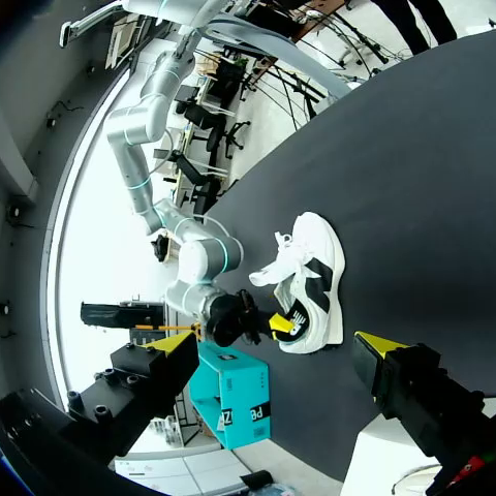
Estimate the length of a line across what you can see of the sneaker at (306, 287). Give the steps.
True size: about 24.1 cm
Edges: (283, 235), (331, 343)
Apparent size = sqrt((331 - 283)^2 + (343 - 235)^2) = 118 px
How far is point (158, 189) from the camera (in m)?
3.029
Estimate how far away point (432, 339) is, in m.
0.256
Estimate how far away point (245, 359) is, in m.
0.634
